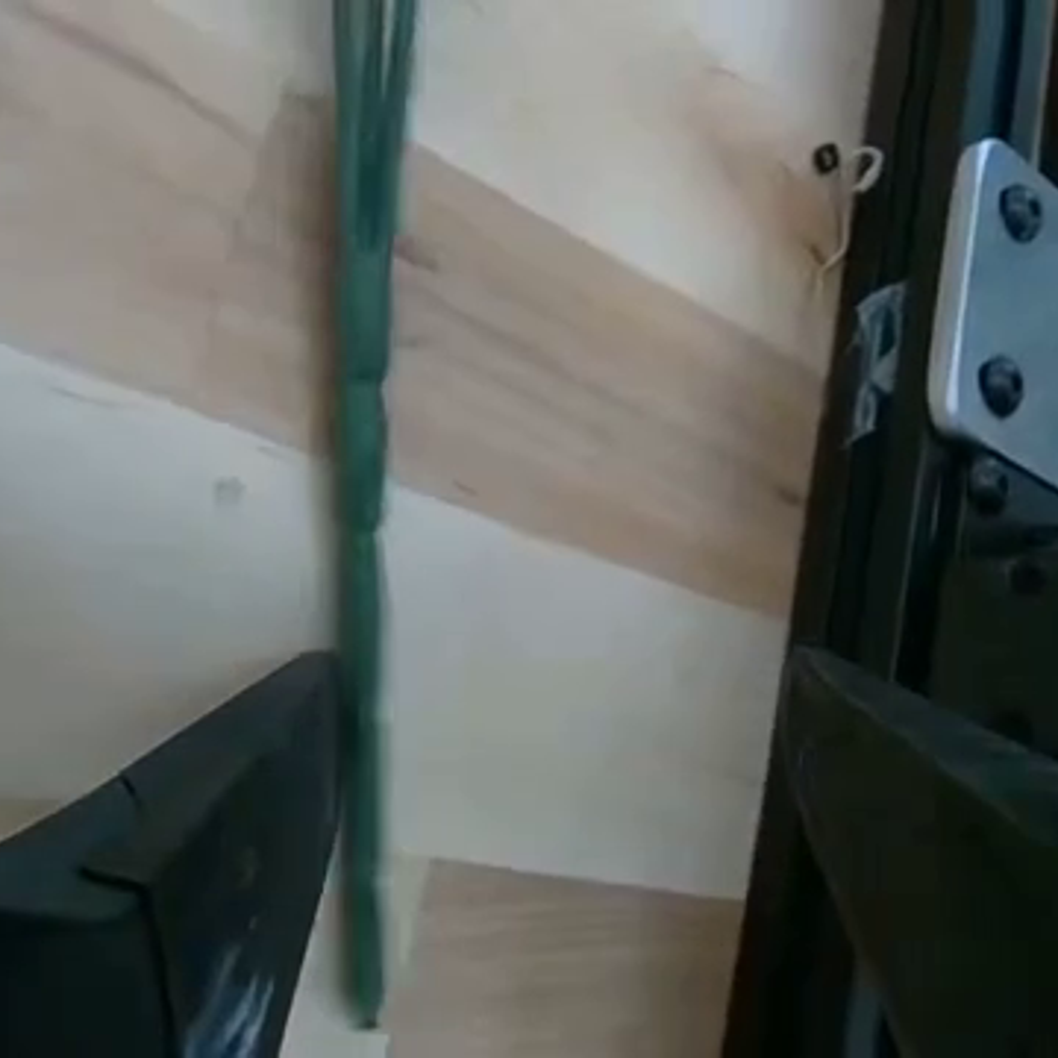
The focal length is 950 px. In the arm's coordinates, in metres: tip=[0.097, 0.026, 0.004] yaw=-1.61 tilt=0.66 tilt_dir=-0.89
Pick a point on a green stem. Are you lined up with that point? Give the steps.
Green stem: at (362, 501)
Spot straight below the gripper: (487, 680)
Error right in the picture ~ -0.018 m
Error up in the picture ~ 0.023 m
Picture right, in the arm's axes = (cos(yaw), sin(yaw)) = (cos(-1.61), sin(-1.61)) = (-0.039, -0.999)
Picture up, in the arm's axes = (-sin(yaw), cos(yaw)) = (0.999, -0.039)
Move = error right * picture right + error up * picture up = -0.018 * (-0.039, -0.999) + 0.023 * (0.999, -0.039) = (0.024, 0.017) m
New position = tip + move = (0.097, 0.026) + (0.024, 0.017) = (0.121, 0.043) m
Length of the move = sqrt(0.024**2 + 0.017**2) = 0.029 m
Lined up (within 0.02 m)? 0.029 >= 0.02, so no
